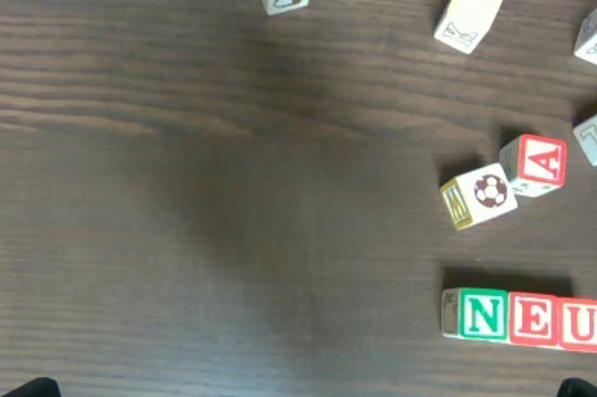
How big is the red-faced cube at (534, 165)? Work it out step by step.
Actual size ≈ 3.7 cm
Endpoints: (503, 165), (565, 165)
Size in the image = 565 − 503 = 62 px
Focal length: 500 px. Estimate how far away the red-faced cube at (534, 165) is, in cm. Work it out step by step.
Distance = focal length × actual size / size in the image = 500 × 3.7 / 62 = 29.8 cm
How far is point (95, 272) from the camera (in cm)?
30.5
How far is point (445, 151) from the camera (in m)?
0.334
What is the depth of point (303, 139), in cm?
32.9
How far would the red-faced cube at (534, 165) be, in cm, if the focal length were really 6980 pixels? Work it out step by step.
Distance = focal length × actual size / size in the image = 6980 × 3.7 / 62 = 416.5 cm
